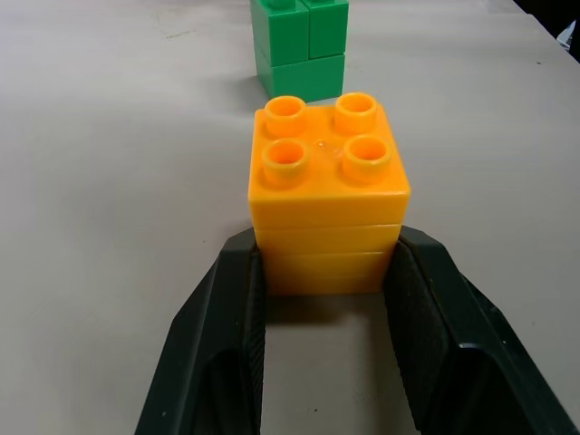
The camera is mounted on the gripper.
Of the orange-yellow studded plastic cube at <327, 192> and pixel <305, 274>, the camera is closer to the orange-yellow studded plastic cube at <327, 192>.
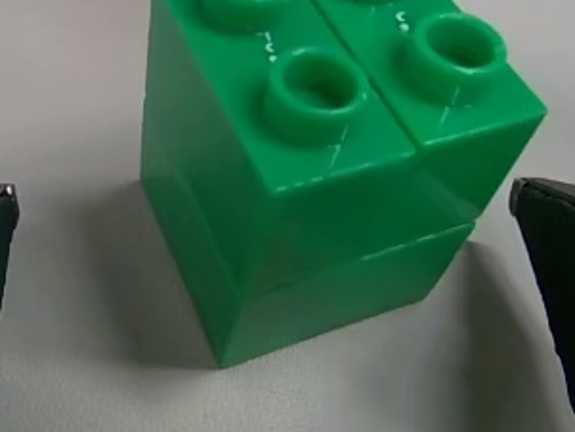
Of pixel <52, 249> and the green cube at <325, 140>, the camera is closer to the green cube at <325, 140>.
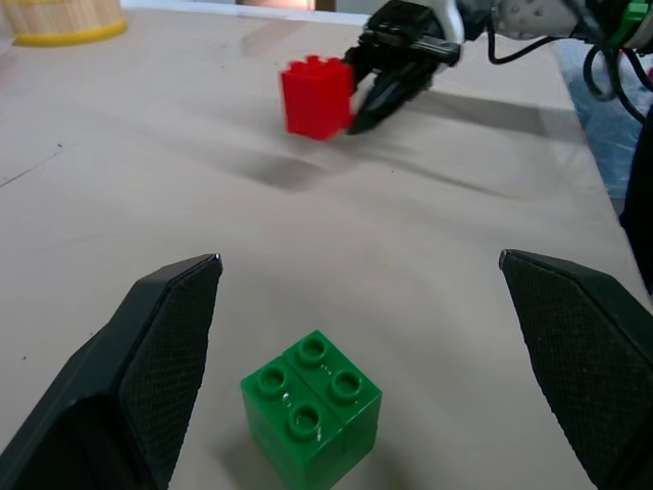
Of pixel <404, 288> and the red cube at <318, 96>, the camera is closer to pixel <404, 288>.
